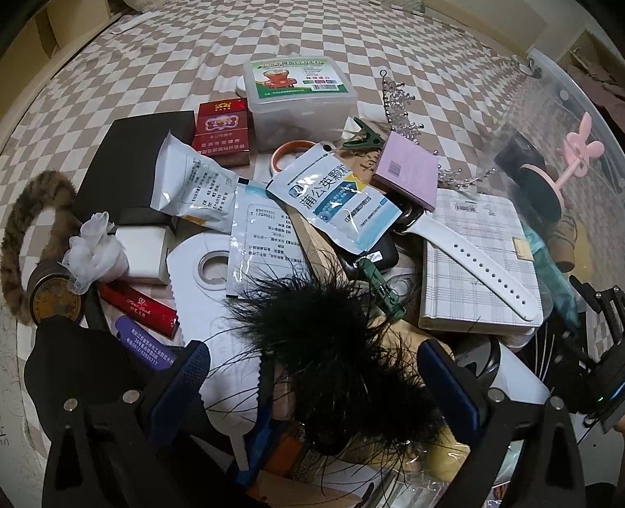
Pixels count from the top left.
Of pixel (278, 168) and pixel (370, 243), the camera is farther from pixel (278, 168).
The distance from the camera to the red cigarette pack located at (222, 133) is 0.215 m.
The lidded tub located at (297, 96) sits 0.187 m from the camera.
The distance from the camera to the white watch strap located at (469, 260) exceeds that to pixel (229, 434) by 0.033 m.
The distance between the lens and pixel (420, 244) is 0.227 m.
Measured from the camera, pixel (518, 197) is 0.285 m away.
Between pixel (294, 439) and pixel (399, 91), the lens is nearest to pixel (294, 439).
